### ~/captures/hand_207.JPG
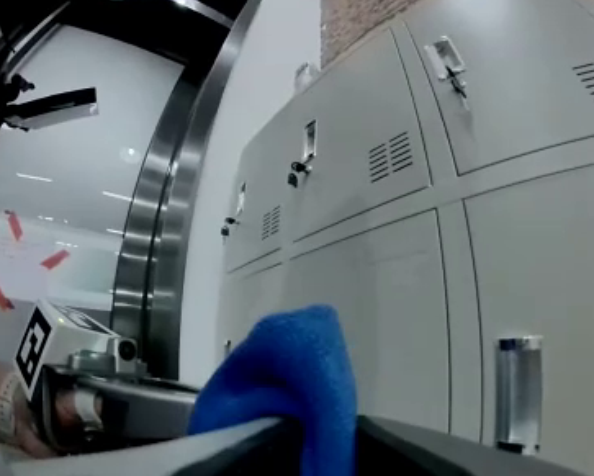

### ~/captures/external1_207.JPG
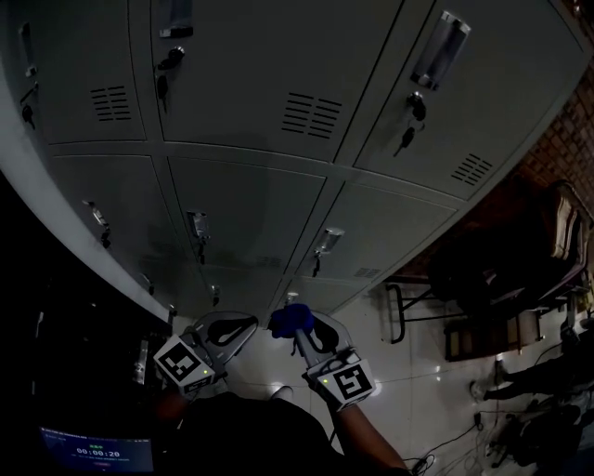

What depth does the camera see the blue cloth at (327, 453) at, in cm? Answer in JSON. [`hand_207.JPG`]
{"result_cm": 7}
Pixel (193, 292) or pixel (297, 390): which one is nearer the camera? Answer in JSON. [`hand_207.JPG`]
{"result": "pixel (297, 390)"}
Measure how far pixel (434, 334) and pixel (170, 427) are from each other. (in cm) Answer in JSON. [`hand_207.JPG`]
{"result_cm": 24}
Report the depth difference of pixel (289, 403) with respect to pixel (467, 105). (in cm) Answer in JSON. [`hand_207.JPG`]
{"result_cm": -18}
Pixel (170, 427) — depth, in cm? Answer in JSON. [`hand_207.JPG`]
{"result_cm": 12}
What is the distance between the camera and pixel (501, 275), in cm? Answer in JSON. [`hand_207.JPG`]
{"result_cm": 18}
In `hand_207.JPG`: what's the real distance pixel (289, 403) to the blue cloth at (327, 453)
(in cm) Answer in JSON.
{"result_cm": 3}
